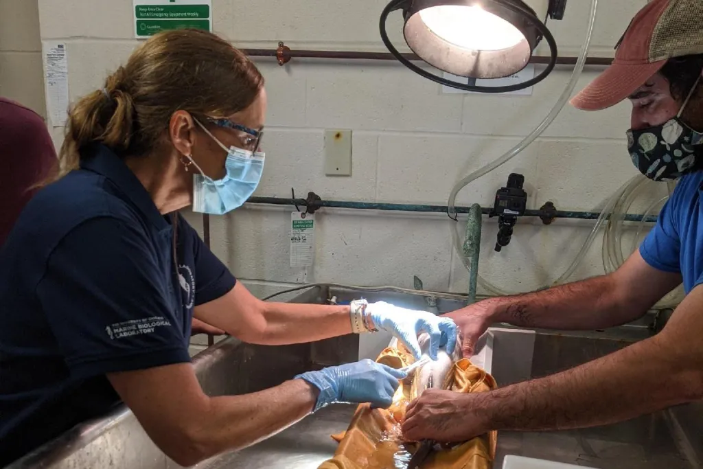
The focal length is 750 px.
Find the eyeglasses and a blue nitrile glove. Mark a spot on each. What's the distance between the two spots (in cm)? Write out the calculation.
Eyeglasses: at (246, 139), depth ≈ 100.7 cm
Blue nitrile glove: at (355, 384), depth ≈ 105.7 cm
Gap across the image ≈ 36.7 cm
Depth gap = 105.7 - 100.7 = 5.0 cm
Total distance = √(gap across the image² + depth gap²) = √(36.7² + 5.0²) = 37.0 cm
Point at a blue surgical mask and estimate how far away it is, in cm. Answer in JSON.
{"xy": [228, 184], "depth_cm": 102.1}
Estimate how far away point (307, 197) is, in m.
1.569
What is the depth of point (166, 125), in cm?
93.9
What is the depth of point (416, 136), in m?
1.515
